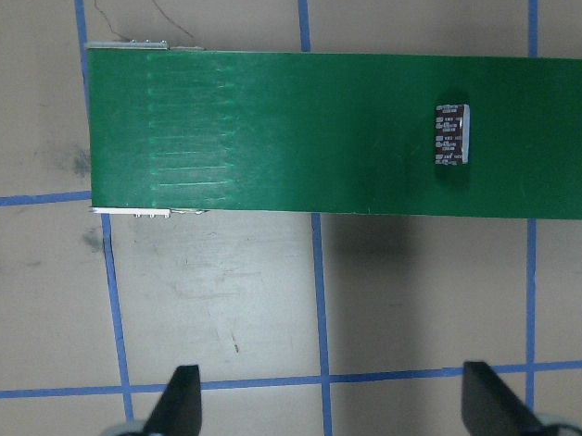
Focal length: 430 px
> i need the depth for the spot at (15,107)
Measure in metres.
0.484 meters
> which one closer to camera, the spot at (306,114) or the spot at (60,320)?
the spot at (306,114)
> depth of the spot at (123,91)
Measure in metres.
0.406 meters
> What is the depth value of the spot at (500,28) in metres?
0.454 meters
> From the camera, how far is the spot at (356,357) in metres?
0.505 meters
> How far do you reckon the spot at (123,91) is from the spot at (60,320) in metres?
0.289 meters
